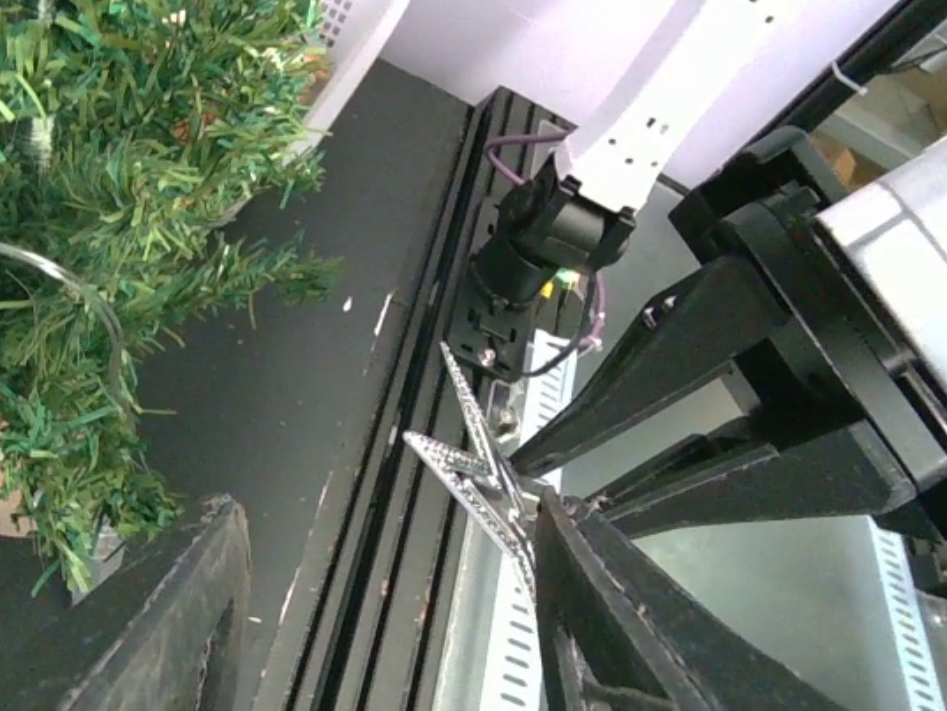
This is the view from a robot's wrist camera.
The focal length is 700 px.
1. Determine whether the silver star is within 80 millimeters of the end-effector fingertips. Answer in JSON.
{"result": true}
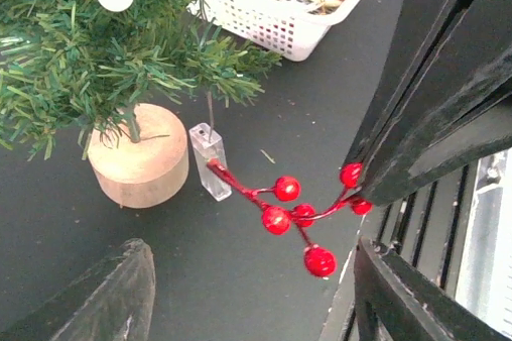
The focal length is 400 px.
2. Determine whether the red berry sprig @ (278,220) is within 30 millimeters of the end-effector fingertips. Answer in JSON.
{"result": true}
